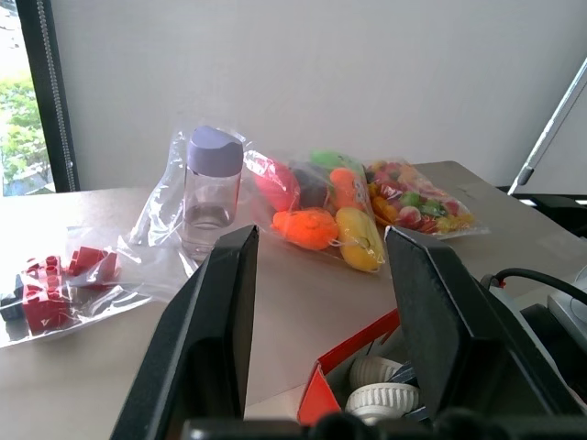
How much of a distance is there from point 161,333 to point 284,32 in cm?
66.4

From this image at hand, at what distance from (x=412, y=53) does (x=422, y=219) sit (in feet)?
1.501

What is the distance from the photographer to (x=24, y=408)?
25.4 centimetres

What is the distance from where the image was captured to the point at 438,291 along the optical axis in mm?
69

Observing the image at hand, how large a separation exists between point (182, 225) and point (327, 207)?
183 mm

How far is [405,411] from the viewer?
23.6cm

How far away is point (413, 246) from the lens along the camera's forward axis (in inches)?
3.24

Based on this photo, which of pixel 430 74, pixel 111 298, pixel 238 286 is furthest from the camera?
pixel 430 74

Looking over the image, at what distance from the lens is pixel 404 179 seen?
0.579 metres

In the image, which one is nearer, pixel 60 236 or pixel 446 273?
pixel 446 273

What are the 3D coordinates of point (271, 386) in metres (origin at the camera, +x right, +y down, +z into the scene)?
(-0.019, 0.137, 0.298)

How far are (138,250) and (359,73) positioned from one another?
0.586 metres

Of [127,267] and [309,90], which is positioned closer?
[127,267]

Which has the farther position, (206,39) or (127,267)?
(206,39)

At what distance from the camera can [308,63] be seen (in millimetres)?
679

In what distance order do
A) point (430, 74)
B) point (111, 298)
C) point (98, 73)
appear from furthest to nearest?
1. point (430, 74)
2. point (98, 73)
3. point (111, 298)

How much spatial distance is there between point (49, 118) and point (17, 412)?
36.8 cm

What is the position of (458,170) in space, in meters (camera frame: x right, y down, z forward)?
(0.362, -0.113, 0.796)

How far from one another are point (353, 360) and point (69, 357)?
0.227 metres

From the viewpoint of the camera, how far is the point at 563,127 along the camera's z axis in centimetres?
113.8

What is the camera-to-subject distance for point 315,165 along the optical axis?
0.475m

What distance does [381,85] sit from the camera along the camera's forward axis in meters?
0.778

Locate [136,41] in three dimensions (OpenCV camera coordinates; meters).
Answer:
(-0.230, -0.262, 0.520)
